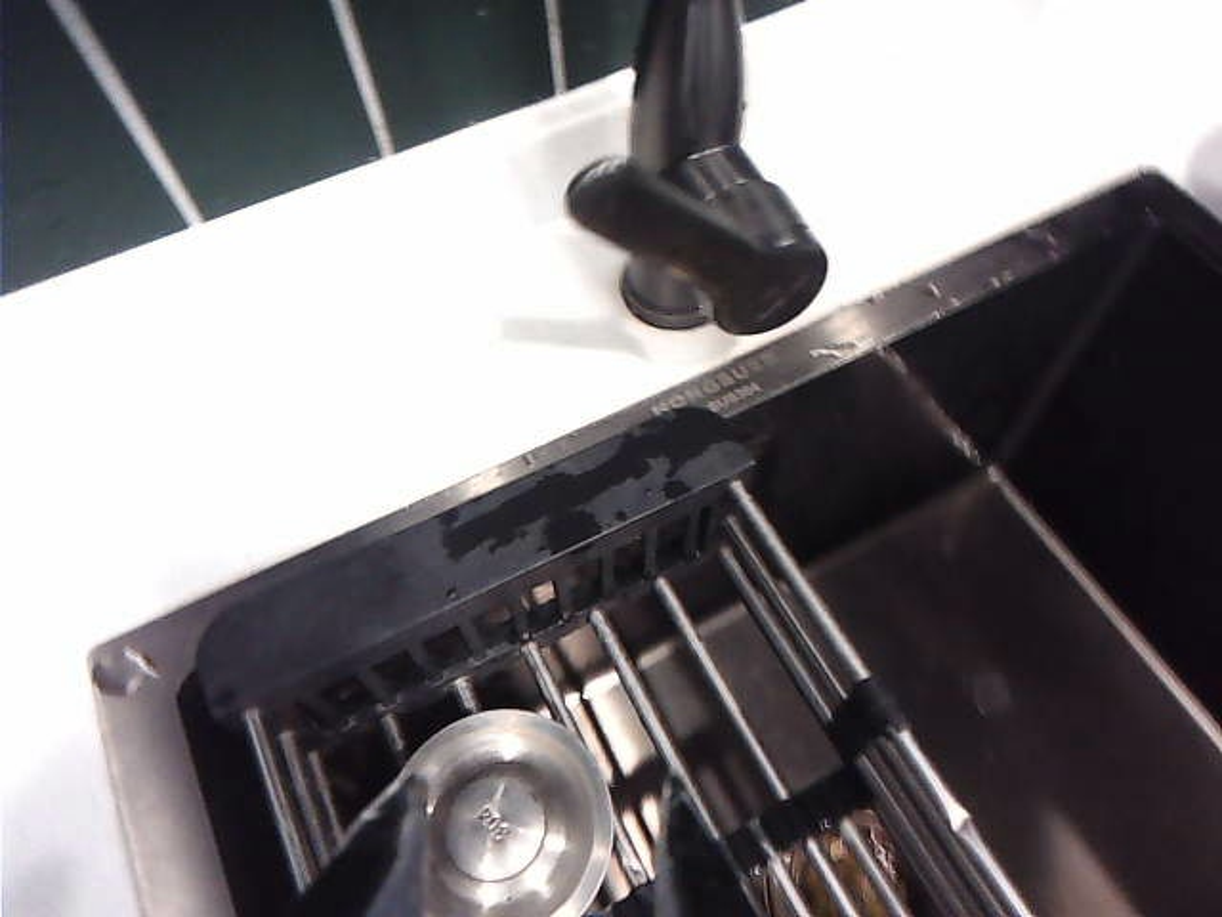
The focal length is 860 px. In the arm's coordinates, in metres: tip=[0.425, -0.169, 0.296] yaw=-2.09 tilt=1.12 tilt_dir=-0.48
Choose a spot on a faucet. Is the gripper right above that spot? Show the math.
Faucet: pixel (697, 213)
Going straight down, the gripper lands: below the image
Offset right in the image ≈ 0.022 m
Offset up in the image ≈ 0.176 m
Image right, in the arm's axes = (cos(yaw), sin(yaw)) = (cos(-2.09), sin(-2.09)) = (-0.496, -0.868)
Image up, in the arm's axes = (-sin(yaw), cos(yaw)) = (0.868, -0.496)
Move = offset right × image right + offset up × image up = 0.022 × (-0.496, -0.868) + 0.176 × (0.868, -0.496) = (0.142, -0.106) m
New position = tip + move = (0.425, -0.169) + (0.142, -0.106) = (0.567, -0.275) m
Length of the move = √(0.142² + (-0.106)²) = 0.177 m
Lined up (within 0.02 m)? 0.177 ≥ 0.02, so no
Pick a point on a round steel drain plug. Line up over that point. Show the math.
Round steel drain plug: pixel (501, 824)
Going straight down, the gripper lands: below the image
Offset right in the image ≈ -0.053 m
Offset up in the image ≈ 0.051 m
Image right, in the arm's axes = (cos(yaw), sin(yaw)) = (cos(-2.09), sin(-2.09)) = (-0.496, -0.868)
Image up, in the arm's axes = (-sin(yaw), cos(yaw)) = (0.868, -0.496)
Move = offset right × image right + offset up × image up = -0.053 × (-0.496, -0.868) + 0.051 × (0.868, -0.496) = (0.071, 0.021) m
New position = tip + move = (0.425, -0.169) + (0.071, 0.021) = (0.496, -0.148) m
Length of the move = √(0.071² + 0.021²) = 0.074 m
Lined up already (within 0.02 m)? 0.074 ≥ 0.02, so no
